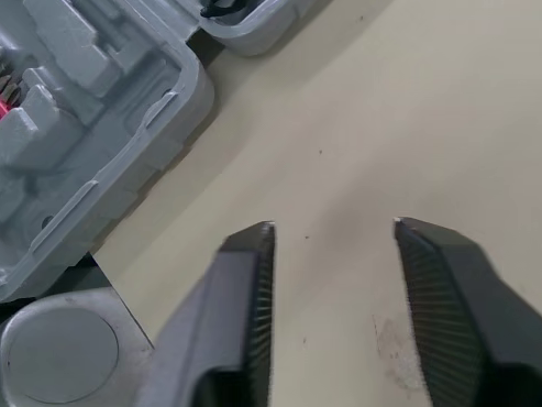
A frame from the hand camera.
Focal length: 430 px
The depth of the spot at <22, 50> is 19.3 cm.
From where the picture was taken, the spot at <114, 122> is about 16.5 cm away.
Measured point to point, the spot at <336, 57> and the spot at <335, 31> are 1.0 cm apart.
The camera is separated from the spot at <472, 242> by 7.6 cm.
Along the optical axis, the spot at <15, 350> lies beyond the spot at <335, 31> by 3.6 cm.
